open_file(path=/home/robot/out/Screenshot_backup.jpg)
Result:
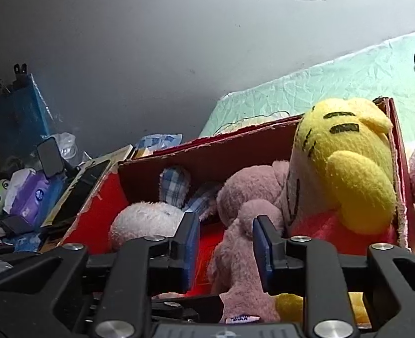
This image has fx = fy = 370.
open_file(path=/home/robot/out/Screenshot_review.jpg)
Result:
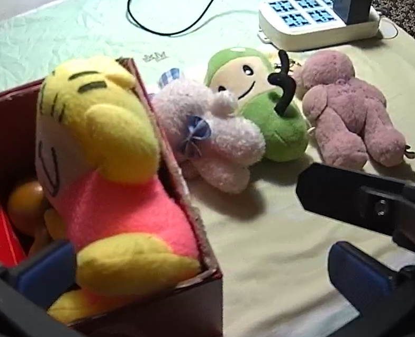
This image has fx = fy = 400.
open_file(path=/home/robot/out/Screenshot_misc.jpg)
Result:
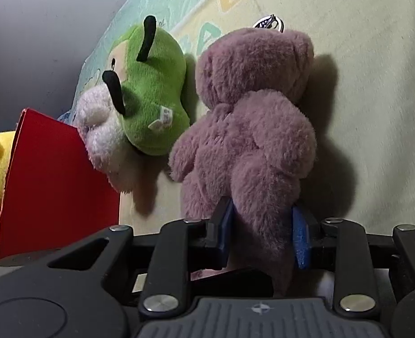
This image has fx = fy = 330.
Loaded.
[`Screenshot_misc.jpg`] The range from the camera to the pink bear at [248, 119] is fourteen centimetres.
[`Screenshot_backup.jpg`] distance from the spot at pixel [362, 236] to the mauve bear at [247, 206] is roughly ten centimetres
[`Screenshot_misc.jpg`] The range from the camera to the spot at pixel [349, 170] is fifteen centimetres.
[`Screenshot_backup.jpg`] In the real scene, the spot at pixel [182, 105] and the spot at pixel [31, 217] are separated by forty-two centimetres, point to point.
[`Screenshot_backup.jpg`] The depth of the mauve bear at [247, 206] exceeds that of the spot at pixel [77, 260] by eighteen centimetres.
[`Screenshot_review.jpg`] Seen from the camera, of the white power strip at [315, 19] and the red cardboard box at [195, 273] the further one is the white power strip.
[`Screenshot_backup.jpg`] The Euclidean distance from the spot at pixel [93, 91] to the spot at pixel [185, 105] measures twenty-three centimetres.
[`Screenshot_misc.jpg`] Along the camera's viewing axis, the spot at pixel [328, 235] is ten centimetres out.
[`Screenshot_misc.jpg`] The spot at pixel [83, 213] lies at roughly thirty-three centimetres from the camera.
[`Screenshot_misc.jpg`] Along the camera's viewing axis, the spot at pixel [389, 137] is fourteen centimetres out.
